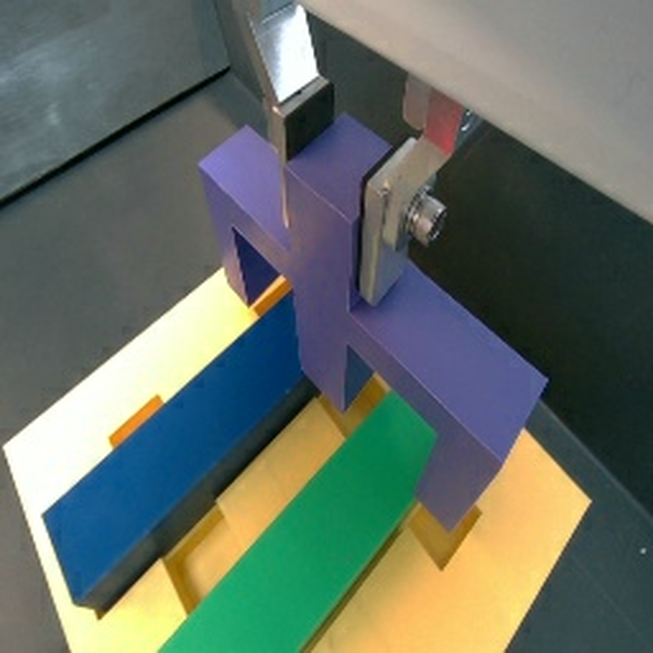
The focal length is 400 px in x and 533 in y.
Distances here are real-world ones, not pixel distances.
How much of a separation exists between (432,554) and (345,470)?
0.073 meters

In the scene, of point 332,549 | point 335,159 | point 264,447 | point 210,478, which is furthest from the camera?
point 264,447

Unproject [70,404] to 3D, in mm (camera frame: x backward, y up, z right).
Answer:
(-233, -35, -147)

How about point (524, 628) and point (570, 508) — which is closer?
point (570, 508)

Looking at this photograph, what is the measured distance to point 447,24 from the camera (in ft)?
0.230

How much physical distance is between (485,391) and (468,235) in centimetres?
19.0

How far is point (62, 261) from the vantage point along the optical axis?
347mm

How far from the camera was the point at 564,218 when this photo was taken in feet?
0.794

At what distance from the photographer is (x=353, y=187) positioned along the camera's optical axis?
0.412 feet

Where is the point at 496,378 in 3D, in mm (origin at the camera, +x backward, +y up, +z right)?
(-133, -13, 59)

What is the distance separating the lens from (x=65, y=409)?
23.2 centimetres

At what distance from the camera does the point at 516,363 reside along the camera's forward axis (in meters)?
0.135

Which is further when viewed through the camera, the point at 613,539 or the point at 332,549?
the point at 613,539

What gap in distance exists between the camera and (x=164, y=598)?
19.1 centimetres

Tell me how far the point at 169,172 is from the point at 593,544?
1.360ft

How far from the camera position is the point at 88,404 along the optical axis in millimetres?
233

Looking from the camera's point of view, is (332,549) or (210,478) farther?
(210,478)

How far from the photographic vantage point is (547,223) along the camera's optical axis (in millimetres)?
252

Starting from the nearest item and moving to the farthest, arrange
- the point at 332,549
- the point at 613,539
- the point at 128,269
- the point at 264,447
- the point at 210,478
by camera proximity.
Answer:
the point at 332,549
the point at 210,478
the point at 264,447
the point at 613,539
the point at 128,269

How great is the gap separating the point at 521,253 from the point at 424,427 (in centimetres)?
13.6

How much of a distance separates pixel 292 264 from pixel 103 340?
0.223 meters

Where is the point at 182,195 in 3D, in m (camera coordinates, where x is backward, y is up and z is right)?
(-0.379, 0.094, -0.131)

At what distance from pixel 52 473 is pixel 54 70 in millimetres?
322
